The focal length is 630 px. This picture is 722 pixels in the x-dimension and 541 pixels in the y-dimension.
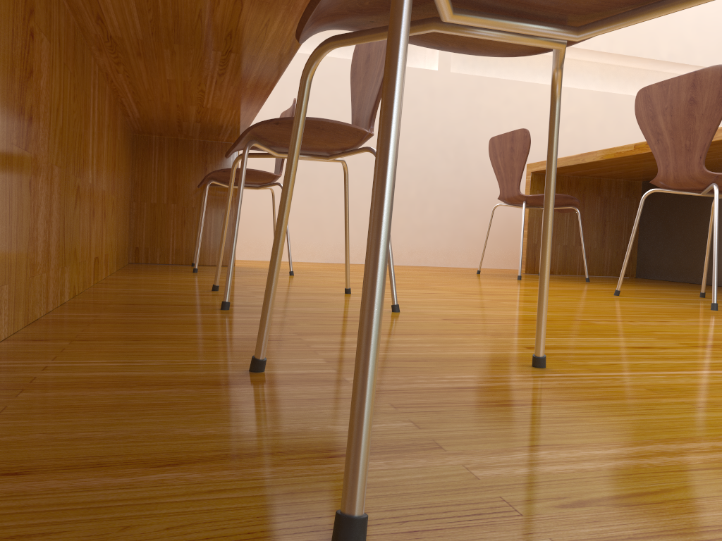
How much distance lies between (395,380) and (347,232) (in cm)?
103

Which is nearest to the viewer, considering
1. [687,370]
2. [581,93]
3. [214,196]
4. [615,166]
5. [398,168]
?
[687,370]

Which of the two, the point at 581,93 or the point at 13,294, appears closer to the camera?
the point at 13,294

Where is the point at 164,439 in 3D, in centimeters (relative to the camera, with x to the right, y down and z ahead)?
(-14, 12, 46)

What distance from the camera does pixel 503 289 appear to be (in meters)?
2.16

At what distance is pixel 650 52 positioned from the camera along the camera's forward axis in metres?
4.25

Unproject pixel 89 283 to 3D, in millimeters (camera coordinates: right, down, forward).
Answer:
(-679, 33, 1565)

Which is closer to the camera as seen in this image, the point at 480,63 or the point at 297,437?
the point at 297,437

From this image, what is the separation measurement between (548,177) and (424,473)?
445mm

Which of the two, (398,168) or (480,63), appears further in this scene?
(480,63)

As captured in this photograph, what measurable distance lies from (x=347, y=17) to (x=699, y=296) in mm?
2159

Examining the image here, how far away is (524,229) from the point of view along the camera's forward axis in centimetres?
345

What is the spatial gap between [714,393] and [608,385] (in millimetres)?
113

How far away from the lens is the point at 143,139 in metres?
2.69

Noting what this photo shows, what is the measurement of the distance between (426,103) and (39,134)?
3104 mm

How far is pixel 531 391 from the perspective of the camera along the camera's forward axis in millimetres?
666

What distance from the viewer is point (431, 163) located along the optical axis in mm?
3868

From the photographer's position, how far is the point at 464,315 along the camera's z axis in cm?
133

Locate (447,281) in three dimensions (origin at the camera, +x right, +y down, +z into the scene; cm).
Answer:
(34, 4, 248)

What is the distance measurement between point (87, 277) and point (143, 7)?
2.25 ft

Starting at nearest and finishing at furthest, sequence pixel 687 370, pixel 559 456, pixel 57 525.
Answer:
1. pixel 57 525
2. pixel 559 456
3. pixel 687 370

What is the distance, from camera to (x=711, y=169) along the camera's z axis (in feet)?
9.74

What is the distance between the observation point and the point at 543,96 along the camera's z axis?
13.3ft
